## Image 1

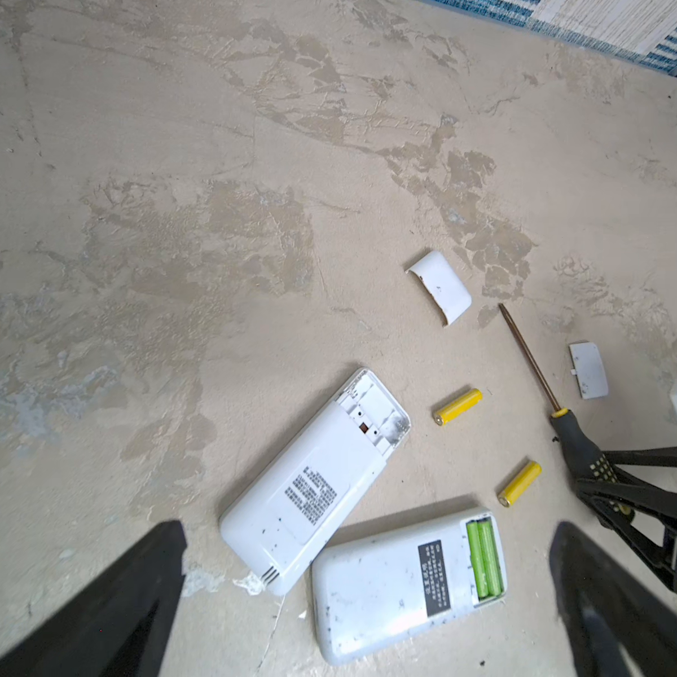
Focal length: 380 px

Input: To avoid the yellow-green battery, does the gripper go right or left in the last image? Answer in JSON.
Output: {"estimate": "left"}
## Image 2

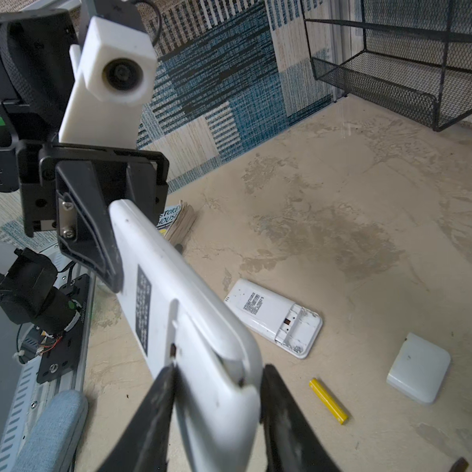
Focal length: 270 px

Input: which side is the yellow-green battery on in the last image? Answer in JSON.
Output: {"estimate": "right"}
